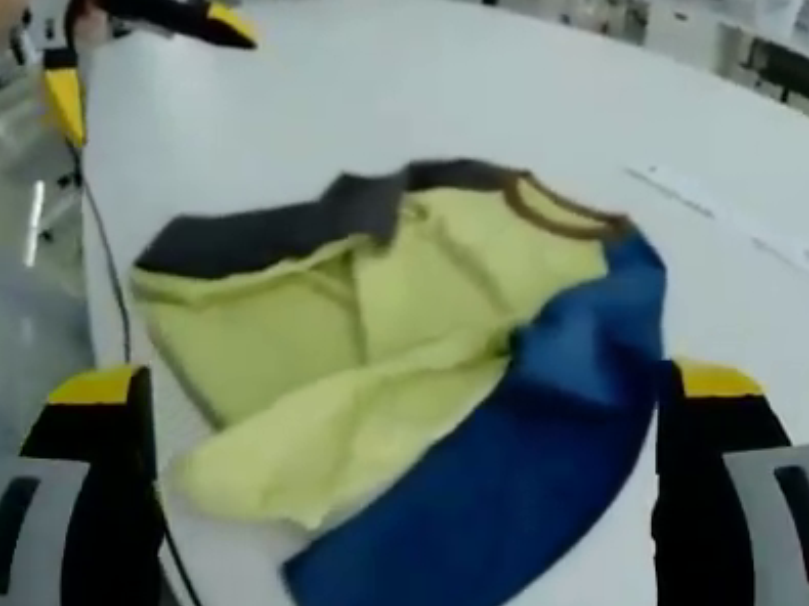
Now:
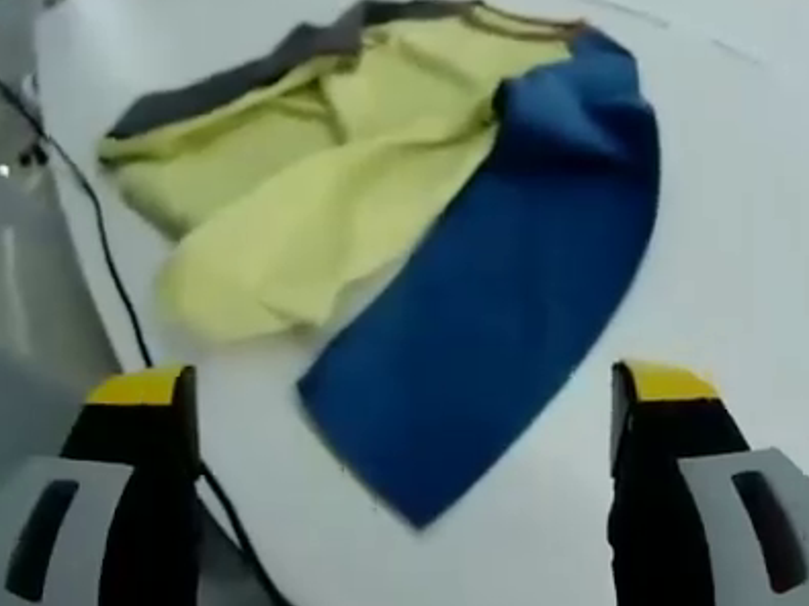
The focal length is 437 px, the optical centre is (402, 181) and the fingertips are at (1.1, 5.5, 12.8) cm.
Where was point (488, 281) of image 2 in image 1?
[462, 513]
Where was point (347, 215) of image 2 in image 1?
[349, 435]
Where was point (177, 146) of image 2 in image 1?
[205, 300]
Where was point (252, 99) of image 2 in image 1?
[284, 268]
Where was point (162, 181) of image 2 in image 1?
[188, 336]
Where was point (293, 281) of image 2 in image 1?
[293, 493]
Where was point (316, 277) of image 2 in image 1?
[313, 491]
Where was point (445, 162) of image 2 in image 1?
[452, 388]
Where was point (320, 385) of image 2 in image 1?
[305, 571]
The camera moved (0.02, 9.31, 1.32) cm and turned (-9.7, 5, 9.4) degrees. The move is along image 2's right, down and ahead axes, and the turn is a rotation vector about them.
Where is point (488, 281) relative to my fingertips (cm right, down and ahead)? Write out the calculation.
Match in image 1: (462, 513)
Lens distortion: too large to triangulate
Depth by eye ~ 20.2 cm
Right of the camera ~ 4.1 cm
Down from the camera ~ 4.8 cm
Offset = (right, down, depth) - fingertips = (4.1, 4.8, 20.2) - (1.1, 5.5, 12.8) = (3.0, -0.7, 7.4) cm
Would the fingertips close on that exact spot? no
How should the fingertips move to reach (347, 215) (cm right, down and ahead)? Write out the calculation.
Match in image 1: (349, 435)
Lens distortion: too large to triangulate
Depth by eye ~ 21.4 cm
Right of the camera = (x - centre x) * depth / focal length = (347 - 402) * 21.4 / 437 = -2.7 cm
Down from the camera = (y - centre y) * depth / focal length = (215 - 181) * 21.4 / 437 = 1.7 cm
Offset = (right, down, depth) - fingertips = (-2.7, 1.7, 21.4) - (1.1, 5.5, 12.8) = (-3.8, -3.8, 8.6) cm
Would the fingertips close on that exact spot? no
